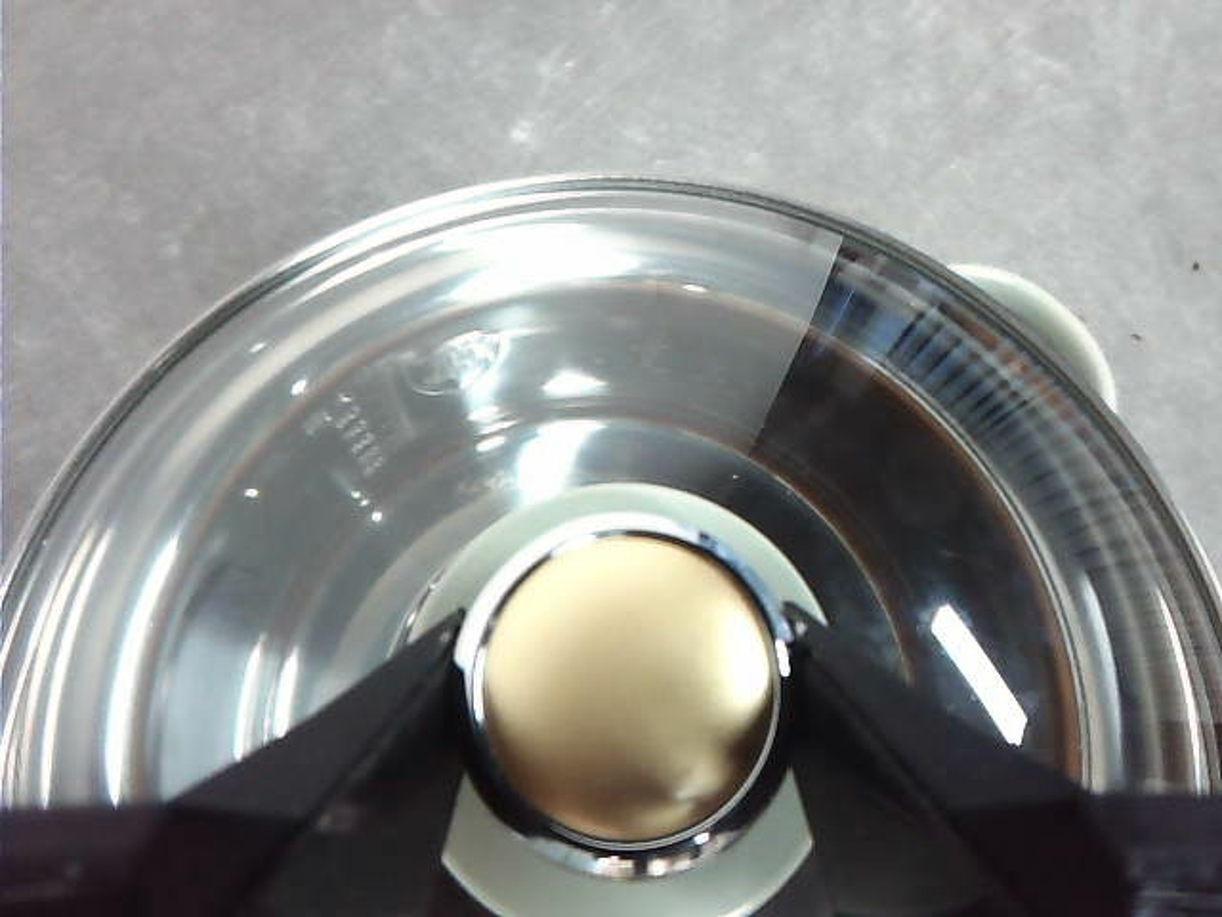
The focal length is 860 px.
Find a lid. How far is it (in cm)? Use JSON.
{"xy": [482, 354], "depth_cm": 21.0}
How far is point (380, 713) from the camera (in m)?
0.111
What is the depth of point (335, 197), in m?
0.378
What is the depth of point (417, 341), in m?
0.204
